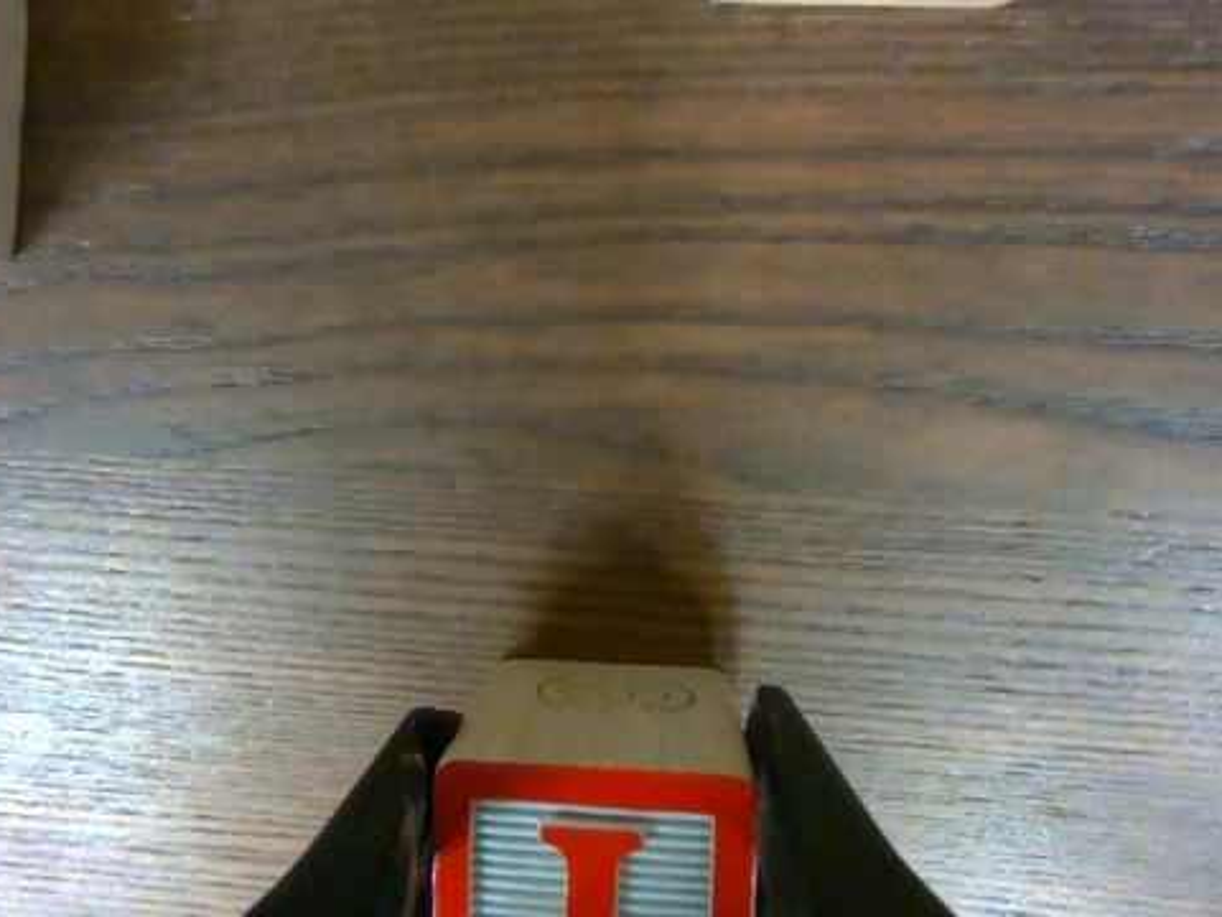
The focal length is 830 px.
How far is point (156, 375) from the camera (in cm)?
10.0
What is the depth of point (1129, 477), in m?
0.092
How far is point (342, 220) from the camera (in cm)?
9.2
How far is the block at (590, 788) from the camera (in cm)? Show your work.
Actual size ~ 3.0 cm
Edge pixels: (436, 788), (754, 788)
Apparent size = 754 - 436 = 318 px
Distance from the camera = focal length * actual size / apparent size = 830 * 3.0 / 318 = 7.8 cm
